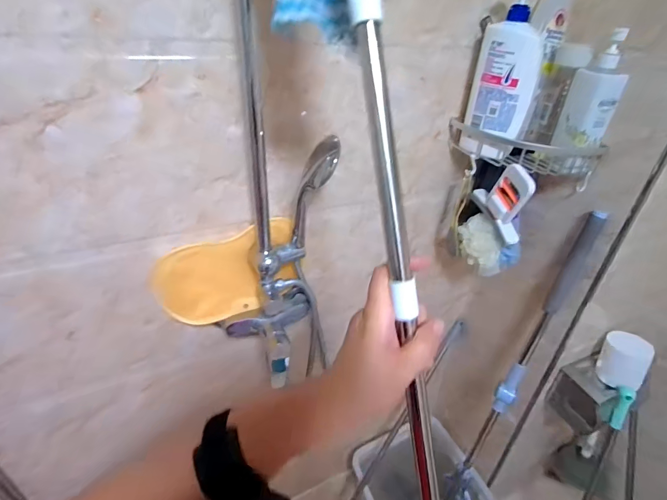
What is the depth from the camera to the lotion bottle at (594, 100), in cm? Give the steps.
Edge pixels: (623, 27), (560, 174)
Real size across the line of sight ≈ 27.6 cm
Apparent size = sqrt((623 - 560)^2 + (174 - 27)^2) = 160 px
Focal length ≈ 360 px
Distance from the camera = focal length * real size / apparent size = 360 * 27.6 / 160 = 62.1 cm
